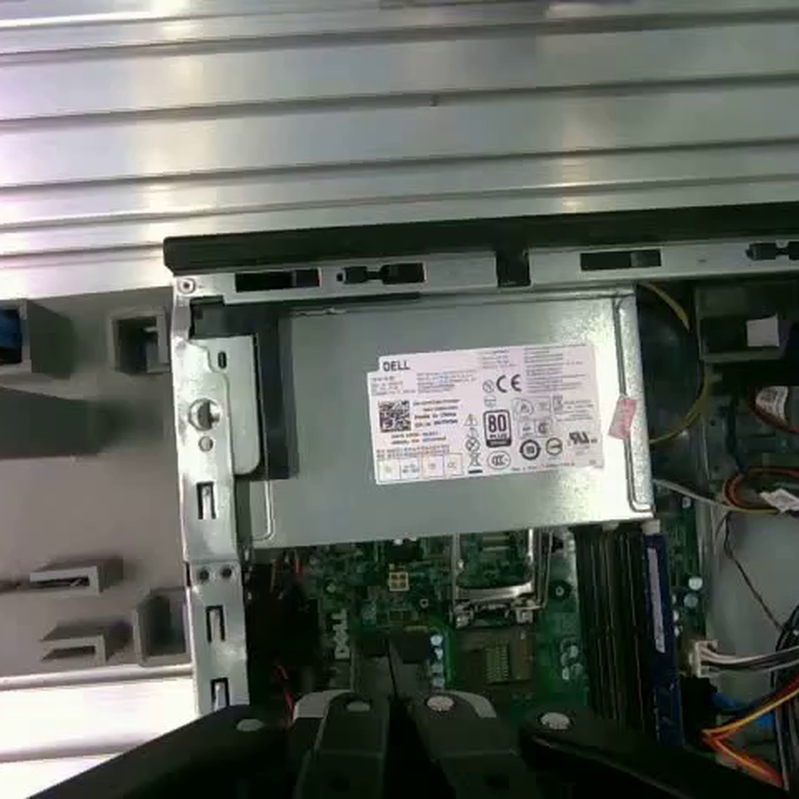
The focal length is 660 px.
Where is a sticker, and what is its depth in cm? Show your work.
Position in the image: (455, 415)
Edge pixels: (370, 421), (597, 403)
Size in pixels = sqrt((597 - 370)^2 + (421 - 403)^2) = 228 px
Physical size ≈ 7.7 cm
Distance = focal length * physical size / size in pixels = 660 * 7.7 / 228 = 22.3 cm
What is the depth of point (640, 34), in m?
0.390
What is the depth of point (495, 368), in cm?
22.1
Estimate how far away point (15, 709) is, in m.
0.366
